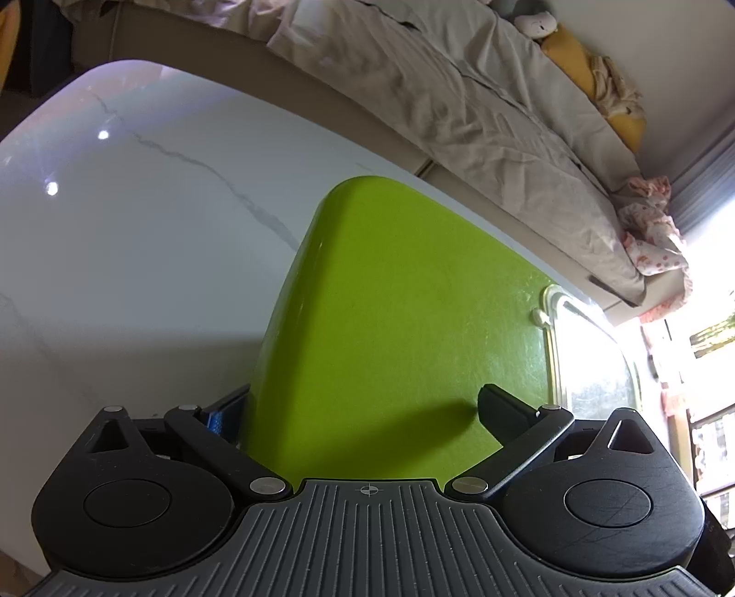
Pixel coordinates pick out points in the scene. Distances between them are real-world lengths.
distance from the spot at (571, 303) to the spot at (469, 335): 4.5in
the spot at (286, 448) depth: 4.0in
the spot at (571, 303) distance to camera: 8.3in
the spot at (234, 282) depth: 11.0in
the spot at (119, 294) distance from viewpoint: 8.7in
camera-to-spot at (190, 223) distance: 11.1in
